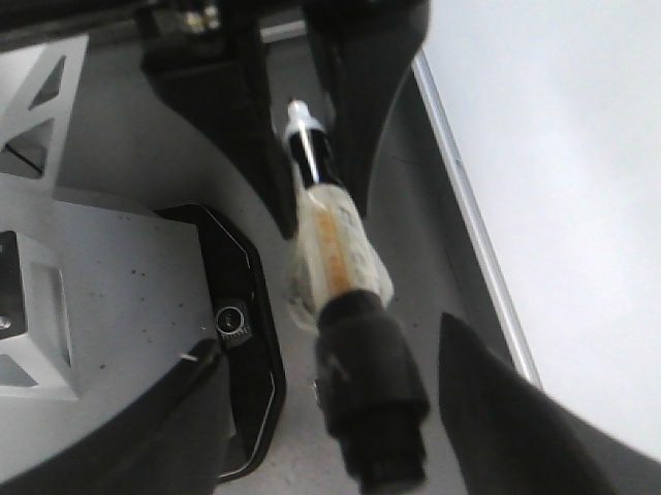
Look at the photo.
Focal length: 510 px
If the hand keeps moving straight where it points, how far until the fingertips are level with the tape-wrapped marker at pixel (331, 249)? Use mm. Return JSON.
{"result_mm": 20}
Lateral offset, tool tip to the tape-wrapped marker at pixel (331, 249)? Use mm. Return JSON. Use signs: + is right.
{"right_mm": -2}
